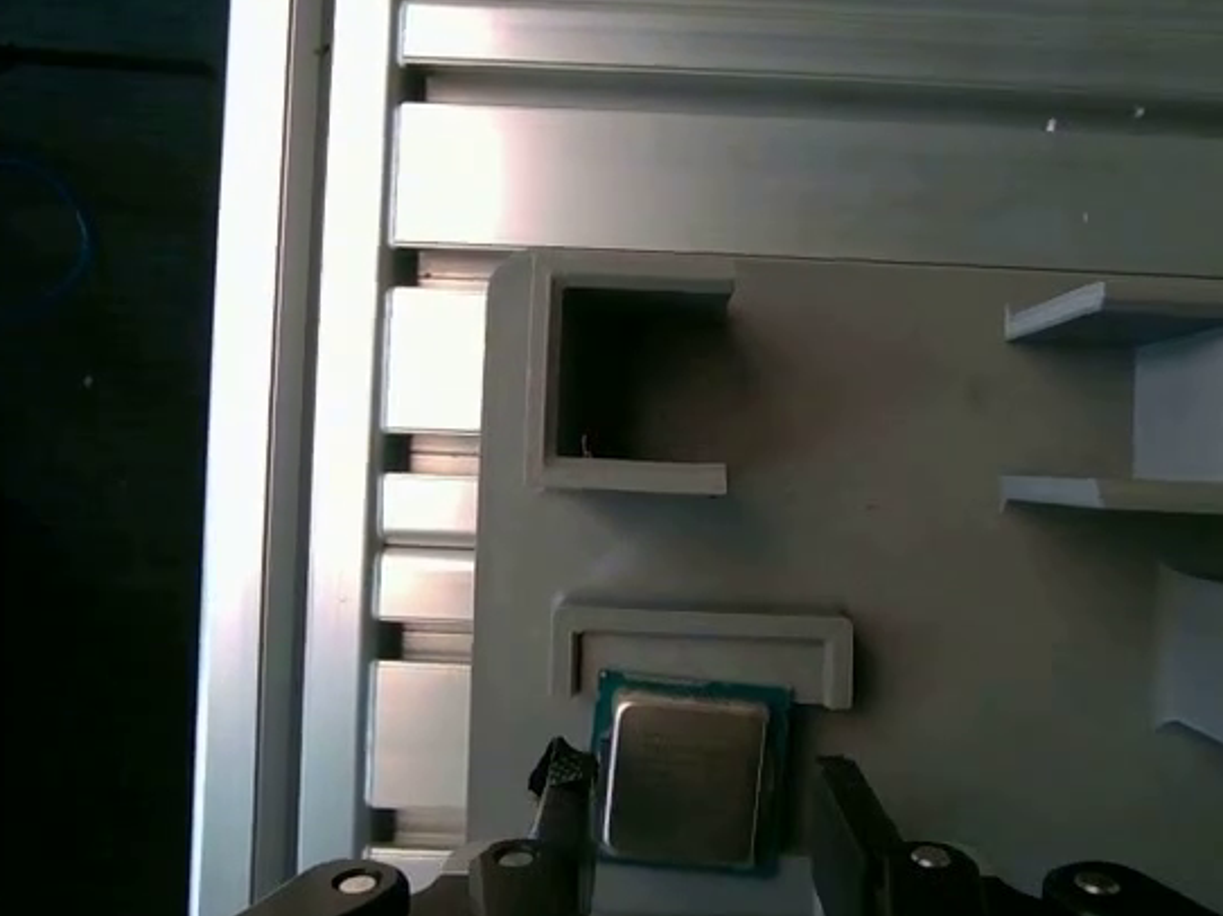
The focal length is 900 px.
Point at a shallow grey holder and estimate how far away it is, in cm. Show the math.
Location: (1212, 371)
Opposite edges: (1146, 508), (1150, 280)
Size in the image = √((1150 - 1146)² + (508 - 280)²) = 228 px
True size ≈ 3.8 cm
Depth = focal length × true size / size in the image = 900 × 3.8 / 228 = 15.0 cm
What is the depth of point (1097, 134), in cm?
19.2
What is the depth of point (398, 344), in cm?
19.1
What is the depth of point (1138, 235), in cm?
19.1
